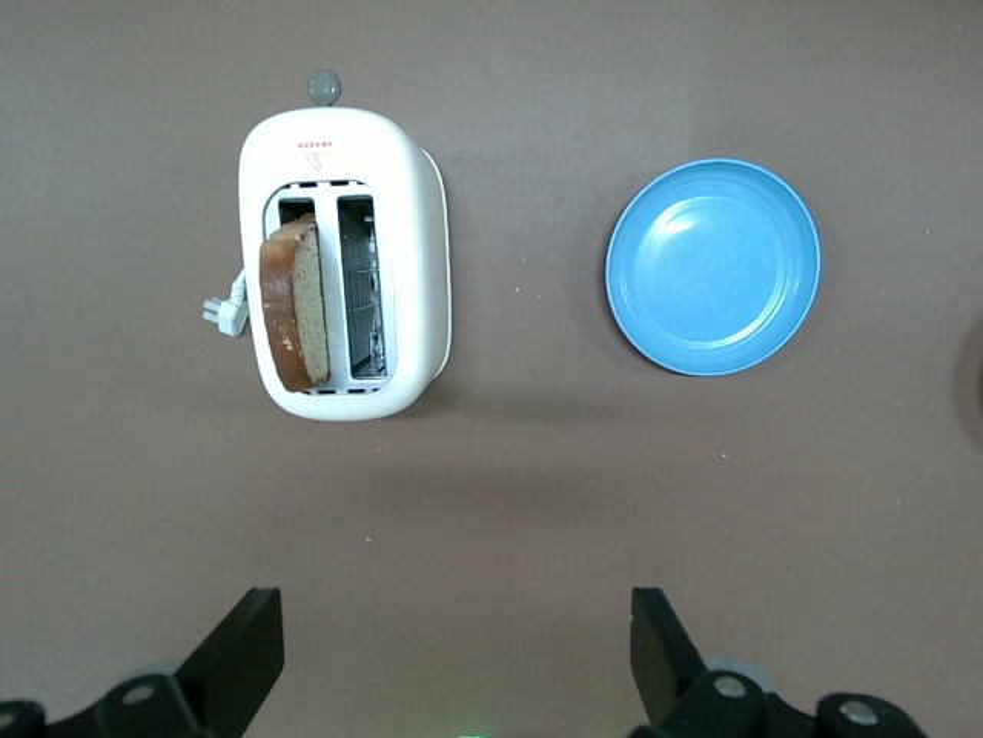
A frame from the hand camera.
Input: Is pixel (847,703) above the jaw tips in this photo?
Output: No.
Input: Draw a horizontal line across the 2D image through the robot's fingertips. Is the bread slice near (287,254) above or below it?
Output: Above.
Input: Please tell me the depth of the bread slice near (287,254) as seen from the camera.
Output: 356 mm.
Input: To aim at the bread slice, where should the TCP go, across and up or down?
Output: 115 mm to the left and 118 mm up.
